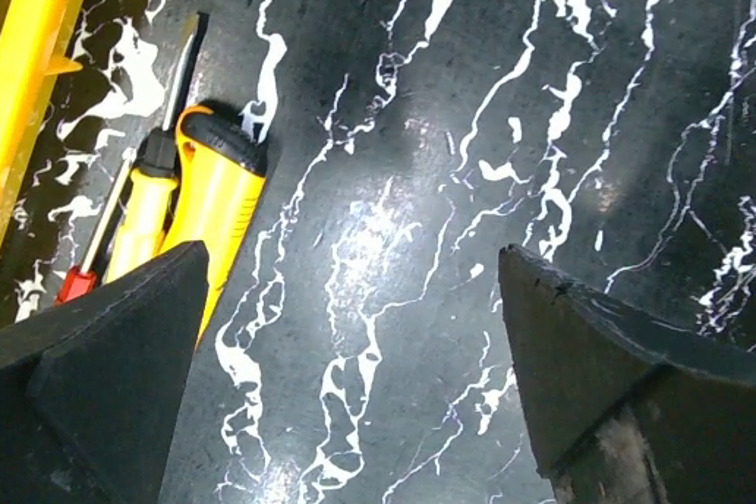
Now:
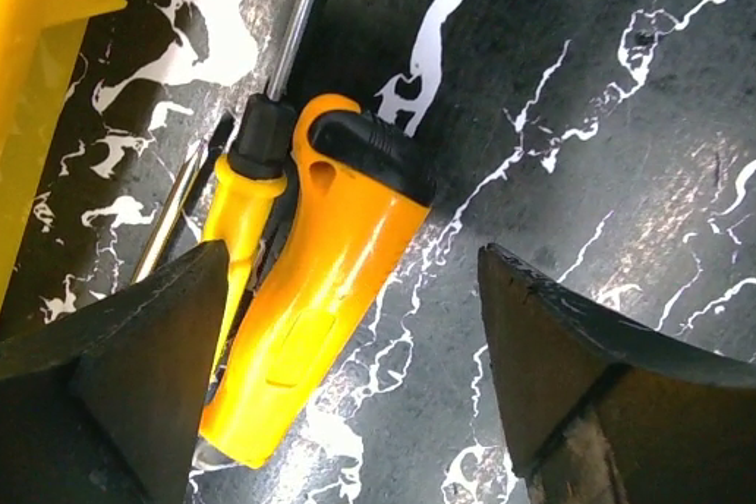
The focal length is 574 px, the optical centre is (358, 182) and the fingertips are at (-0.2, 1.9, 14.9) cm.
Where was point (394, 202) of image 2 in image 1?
[243, 176]
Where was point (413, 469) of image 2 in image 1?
[298, 385]
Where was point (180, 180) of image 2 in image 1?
[116, 181]
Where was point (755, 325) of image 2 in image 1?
[495, 242]
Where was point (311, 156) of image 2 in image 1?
[182, 139]
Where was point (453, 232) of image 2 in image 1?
[299, 198]
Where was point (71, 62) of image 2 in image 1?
[43, 108]
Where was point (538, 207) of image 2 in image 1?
[348, 177]
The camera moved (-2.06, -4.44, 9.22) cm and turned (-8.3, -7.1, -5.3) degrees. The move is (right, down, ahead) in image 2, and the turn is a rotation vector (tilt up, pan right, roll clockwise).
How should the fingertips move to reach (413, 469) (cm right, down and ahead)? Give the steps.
In image 1: (298, 385)
Lens distortion: small
Without the rotation = (298, 385) rotated by (8.3, 7.1, 5.3) degrees = (356, 292)
Parallax in y = 292 − 469 = -177 px
Pixels from centre = 292 − 182 = 110 px
Depth = (focal length × move down − pixels from centre × move ahead) / parallax = (574 × (-4.44) − 110 × 9.22) / (-177) = (-2548.56 − 1014.2) / (-177) = -3562.76 / (-177) = 20.1 cm
Right of the camera ≈ 2.0 cm
Down from the camera ≈ 10.2 cm
From the fingertips = (right, down, depth) − fingertips = (2.0, 10.2, 20.1) − (-0.2, 1.9, 14.9) = (2.2, 8.3, 5.2) cm
Between the fingers? no
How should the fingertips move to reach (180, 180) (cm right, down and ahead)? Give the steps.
In image 1: (116, 181)
Lens distortion: small
Without the rotation = (116, 181) rotated by (8.3, 7.1, 5.3) degrees = (198, 80)
Parallax in y = 80 − 180 = -100 px
Pixels from centre = 80 − 182 = -102 px
Depth = (focal length × move down − pixels from centre × move ahead) / parallax = (574 × (-4.44) − (-102) × 9.22) / (-100) = (-2548.56 − (-940.44)) / (-100) = -1608.12 / (-100) = 16.1 cm
Right of the camera = (x − centre x) × depth / focal length = (180 − 358) × 16.1 / 574 = -5.0 cm
Down from the camera = (y − centre y) × depth / focal length = (180 − 182) × 16.1 / 574 = -0.1 cm
From the fingertips = (right, down, depth) − fingertips = (-5.0, -0.1, 16.1) − (-0.2, 1.9, 14.9) = (-4.8, -2.0, 1.2) cm
Between the fingers? no
